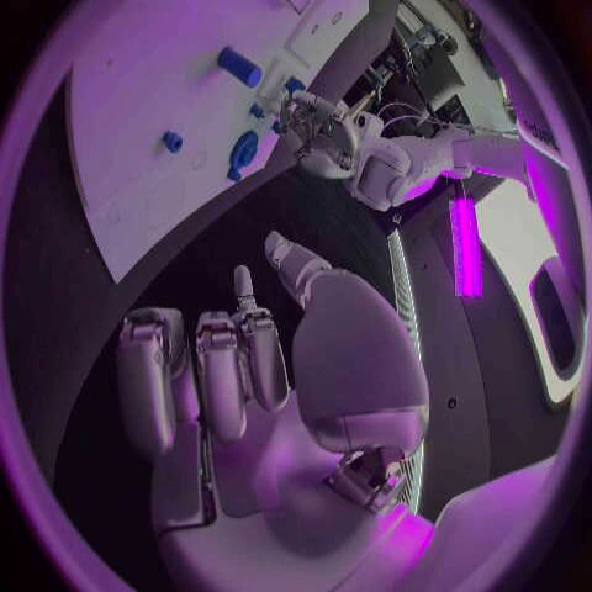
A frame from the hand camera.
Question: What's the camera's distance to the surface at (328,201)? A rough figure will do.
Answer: approx. 5 feet

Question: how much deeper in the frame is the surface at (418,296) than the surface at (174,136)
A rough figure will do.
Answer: approx. 5 feet

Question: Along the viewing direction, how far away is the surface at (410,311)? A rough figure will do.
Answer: approx. 5 feet

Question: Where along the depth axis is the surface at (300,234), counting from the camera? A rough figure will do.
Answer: approx. 4 feet

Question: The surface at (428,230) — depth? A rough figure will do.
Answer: approx. 6 feet

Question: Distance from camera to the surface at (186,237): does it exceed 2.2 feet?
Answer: no

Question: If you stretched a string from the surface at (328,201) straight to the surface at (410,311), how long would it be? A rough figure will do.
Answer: approx. 4 feet

